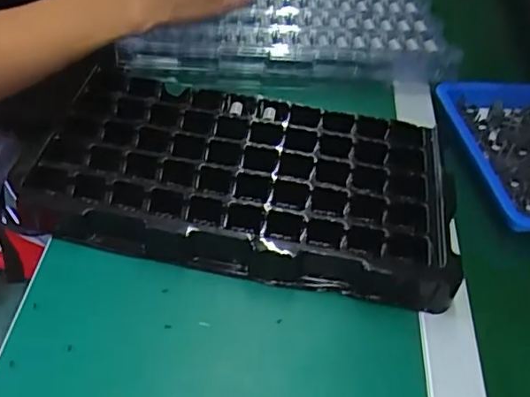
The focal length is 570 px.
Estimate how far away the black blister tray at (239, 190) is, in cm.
50.0
